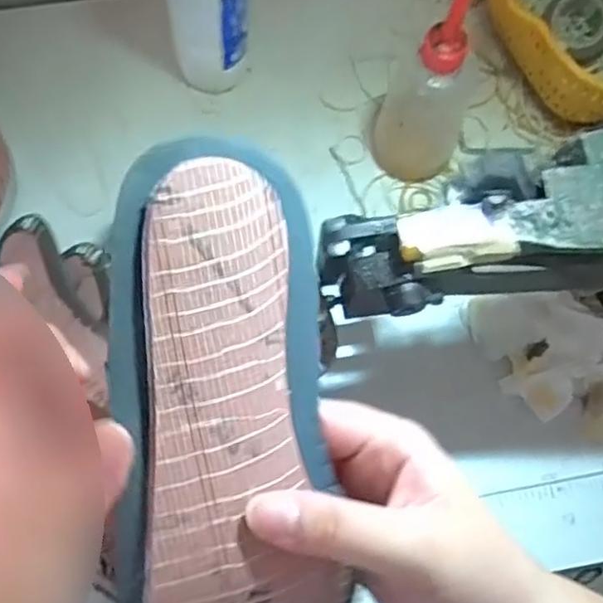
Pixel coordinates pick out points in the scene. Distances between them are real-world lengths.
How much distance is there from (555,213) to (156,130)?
0.327 m

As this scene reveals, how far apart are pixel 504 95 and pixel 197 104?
0.253 meters

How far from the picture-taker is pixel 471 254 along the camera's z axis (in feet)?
1.086

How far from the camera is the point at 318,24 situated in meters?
0.588

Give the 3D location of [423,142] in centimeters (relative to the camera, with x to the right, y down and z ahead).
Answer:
(8.7, -11.0, 49.3)

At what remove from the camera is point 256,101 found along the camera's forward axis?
558 mm

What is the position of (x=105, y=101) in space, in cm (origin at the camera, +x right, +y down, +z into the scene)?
(-15.7, -15.3, 53.6)

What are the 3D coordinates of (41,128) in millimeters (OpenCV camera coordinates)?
(-201, -128, 513)

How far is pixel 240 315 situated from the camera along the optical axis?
22.9 centimetres

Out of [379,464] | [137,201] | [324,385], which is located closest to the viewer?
[137,201]

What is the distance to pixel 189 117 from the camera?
541 millimetres

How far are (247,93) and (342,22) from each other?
10.6 centimetres

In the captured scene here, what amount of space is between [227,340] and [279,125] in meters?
0.364

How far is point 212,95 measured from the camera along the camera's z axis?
1.808ft

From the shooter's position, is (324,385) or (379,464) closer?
(379,464)

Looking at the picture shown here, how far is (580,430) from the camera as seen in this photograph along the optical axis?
1.585 ft

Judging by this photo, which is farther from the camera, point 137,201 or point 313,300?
point 313,300

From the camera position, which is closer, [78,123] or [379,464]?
[379,464]

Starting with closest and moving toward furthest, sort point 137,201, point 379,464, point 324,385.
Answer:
1. point 137,201
2. point 379,464
3. point 324,385

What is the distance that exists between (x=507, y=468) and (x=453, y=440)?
0.147 ft

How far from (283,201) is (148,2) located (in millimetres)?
384

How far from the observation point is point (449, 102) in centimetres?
47.1

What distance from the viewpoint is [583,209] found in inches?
13.36
